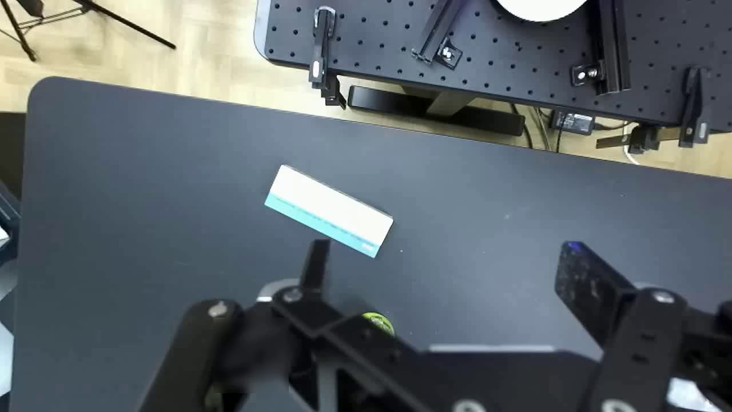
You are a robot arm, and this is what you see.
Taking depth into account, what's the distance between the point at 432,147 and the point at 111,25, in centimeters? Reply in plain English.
The straight-line distance between the point at 432,147 and the point at 111,25 is 180.4 cm.

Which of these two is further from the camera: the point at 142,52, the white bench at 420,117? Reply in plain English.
I can't find the white bench in this picture.

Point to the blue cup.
This image doesn't seem to have a blue cup in it.

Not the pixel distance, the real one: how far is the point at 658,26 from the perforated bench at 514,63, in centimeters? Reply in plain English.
Measured point to point, the point at 658,26 and the perforated bench at 514,63 are 21.6 cm apart.

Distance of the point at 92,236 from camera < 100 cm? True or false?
True

